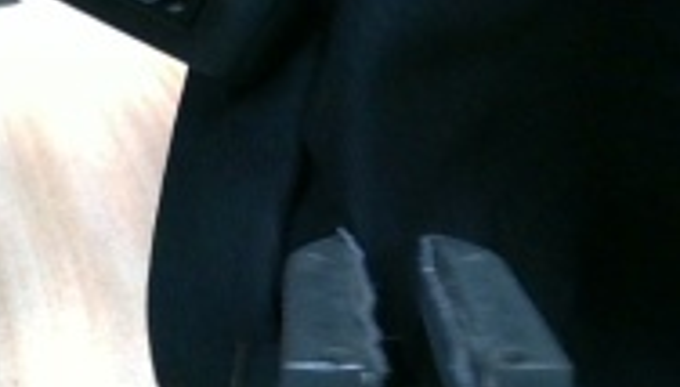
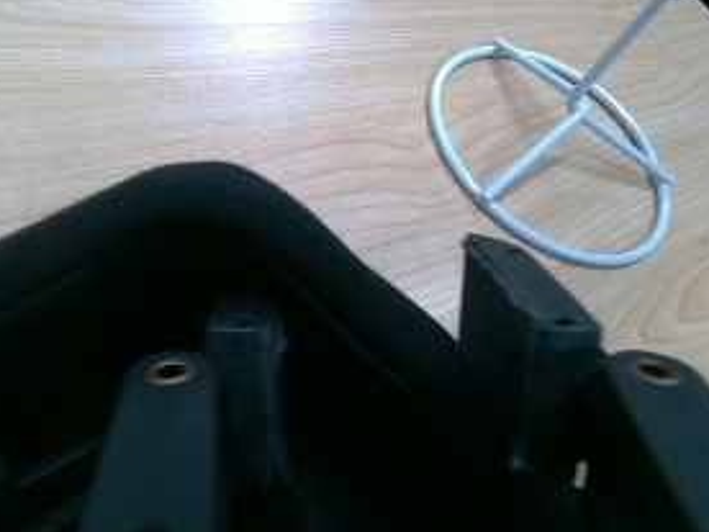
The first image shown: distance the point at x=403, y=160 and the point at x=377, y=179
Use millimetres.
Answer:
4
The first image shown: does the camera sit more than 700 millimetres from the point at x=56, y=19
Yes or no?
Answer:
no
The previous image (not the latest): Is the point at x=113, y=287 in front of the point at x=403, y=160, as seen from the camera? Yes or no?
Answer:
no
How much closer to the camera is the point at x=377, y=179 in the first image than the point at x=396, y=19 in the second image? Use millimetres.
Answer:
192
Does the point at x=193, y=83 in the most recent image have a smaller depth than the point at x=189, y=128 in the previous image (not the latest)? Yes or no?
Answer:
no
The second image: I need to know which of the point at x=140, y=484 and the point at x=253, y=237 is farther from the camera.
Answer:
point at x=253, y=237
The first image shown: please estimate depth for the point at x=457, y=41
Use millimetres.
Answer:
97
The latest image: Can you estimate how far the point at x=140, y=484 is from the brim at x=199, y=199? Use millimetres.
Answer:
46
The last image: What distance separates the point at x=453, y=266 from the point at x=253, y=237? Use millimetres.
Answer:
147
